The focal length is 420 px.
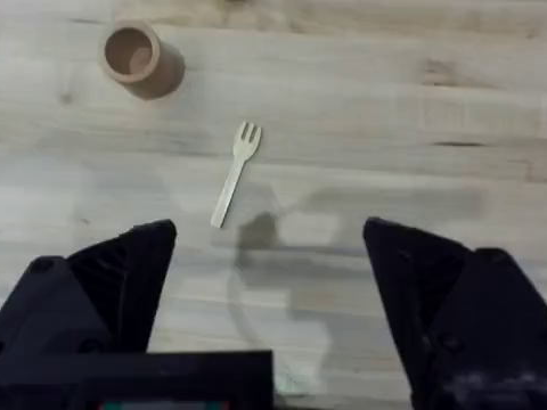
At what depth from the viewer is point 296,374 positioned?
41.8 centimetres

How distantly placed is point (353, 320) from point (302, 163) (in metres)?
0.165

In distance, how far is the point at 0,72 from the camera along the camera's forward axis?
43.3 centimetres

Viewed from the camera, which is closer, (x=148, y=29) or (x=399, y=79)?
(x=148, y=29)

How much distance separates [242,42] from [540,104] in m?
0.305

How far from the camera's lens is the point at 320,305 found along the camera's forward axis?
0.419 m

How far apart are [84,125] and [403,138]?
32.8 cm

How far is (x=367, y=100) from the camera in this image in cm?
42.1

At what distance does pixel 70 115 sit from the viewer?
43.0cm

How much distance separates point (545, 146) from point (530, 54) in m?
0.094

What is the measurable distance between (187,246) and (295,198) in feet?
0.396

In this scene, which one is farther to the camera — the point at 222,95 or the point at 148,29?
the point at 222,95

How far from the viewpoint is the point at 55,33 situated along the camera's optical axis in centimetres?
43.2

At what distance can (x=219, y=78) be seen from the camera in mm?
426

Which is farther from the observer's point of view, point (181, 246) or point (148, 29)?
point (181, 246)

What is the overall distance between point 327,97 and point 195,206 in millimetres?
175

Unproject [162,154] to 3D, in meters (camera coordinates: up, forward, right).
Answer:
(0.052, 0.427, -0.115)

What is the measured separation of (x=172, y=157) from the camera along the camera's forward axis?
426 mm

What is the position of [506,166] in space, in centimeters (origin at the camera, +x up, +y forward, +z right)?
(3.8, 41.6, 23.1)

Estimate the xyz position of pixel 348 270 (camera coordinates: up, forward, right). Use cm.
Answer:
(-6.5, 41.9, 7.4)

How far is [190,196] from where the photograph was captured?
0.425 m
